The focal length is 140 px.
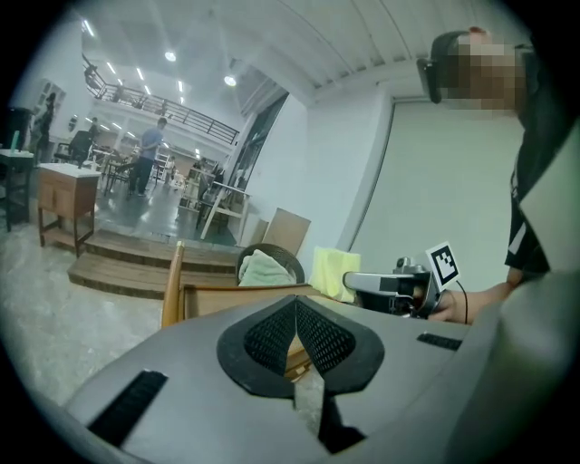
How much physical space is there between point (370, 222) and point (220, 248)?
1707mm

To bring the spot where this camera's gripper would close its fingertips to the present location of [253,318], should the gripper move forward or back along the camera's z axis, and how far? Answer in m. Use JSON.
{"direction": "back", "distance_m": 0.043}

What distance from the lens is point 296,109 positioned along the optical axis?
1963mm

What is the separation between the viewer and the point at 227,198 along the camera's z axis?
2480 mm

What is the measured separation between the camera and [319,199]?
123.3cm

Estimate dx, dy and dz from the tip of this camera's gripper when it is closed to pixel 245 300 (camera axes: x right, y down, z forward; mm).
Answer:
(-180, 197, 330)

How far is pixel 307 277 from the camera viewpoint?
114.2 centimetres

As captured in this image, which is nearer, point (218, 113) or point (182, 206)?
point (182, 206)

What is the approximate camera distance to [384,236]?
92.4cm

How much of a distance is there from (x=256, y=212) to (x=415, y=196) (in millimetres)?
1987

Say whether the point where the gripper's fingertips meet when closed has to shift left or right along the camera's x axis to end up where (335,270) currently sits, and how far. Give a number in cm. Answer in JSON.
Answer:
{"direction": "right", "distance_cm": 5.5}

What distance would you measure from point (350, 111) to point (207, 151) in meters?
5.63

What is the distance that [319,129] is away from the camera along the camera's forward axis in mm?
1426

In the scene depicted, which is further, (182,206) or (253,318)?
(182,206)

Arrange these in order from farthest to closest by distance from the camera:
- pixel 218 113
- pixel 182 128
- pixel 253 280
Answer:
pixel 218 113 > pixel 182 128 > pixel 253 280

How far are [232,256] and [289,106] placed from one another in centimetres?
298.9

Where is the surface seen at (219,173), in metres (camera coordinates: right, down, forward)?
(-2.931, -2.243, 4.833)

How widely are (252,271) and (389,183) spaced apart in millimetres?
1246

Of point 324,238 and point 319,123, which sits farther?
point 319,123

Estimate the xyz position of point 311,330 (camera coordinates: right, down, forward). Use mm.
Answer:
(12, 69, 81)

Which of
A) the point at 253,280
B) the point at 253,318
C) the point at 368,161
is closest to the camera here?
the point at 253,318

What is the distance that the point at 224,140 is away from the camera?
15.516ft

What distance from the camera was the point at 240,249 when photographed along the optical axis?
6.051 ft

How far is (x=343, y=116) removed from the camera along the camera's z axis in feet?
3.91

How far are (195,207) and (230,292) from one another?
298.8 cm

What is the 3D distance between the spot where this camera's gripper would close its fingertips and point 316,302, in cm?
2.0

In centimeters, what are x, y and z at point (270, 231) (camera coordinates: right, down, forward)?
(-28.8, 1.9, 168.2)
